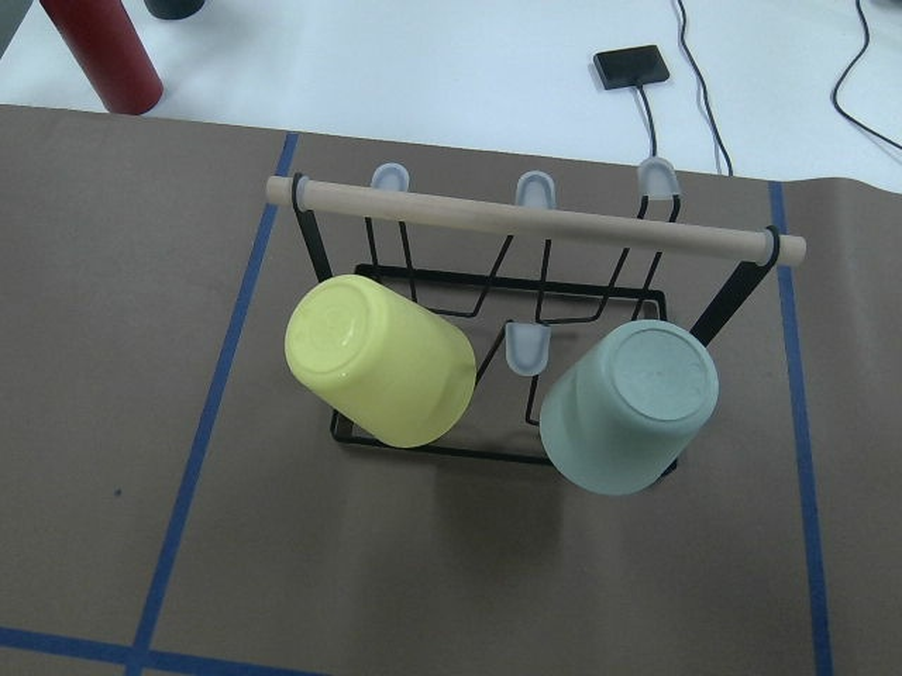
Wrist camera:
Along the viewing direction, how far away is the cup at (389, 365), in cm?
Somewhere near 29.8 cm.

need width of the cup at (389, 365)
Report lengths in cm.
6.3 cm, roughly.

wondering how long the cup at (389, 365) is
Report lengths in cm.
10.3 cm.

